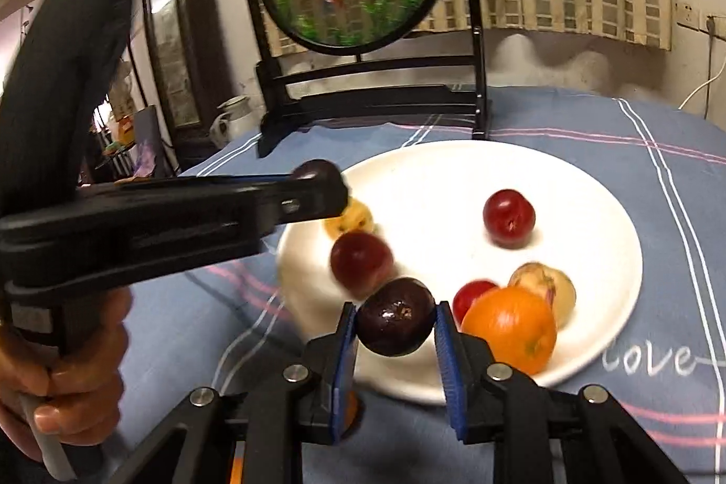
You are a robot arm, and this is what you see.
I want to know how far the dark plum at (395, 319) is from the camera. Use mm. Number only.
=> 105
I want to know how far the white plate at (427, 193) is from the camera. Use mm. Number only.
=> 291
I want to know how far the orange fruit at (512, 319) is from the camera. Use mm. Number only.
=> 126
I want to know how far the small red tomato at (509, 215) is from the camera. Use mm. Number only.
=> 210
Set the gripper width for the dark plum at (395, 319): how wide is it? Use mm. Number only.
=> 30
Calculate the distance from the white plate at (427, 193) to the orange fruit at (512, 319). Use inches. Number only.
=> 7
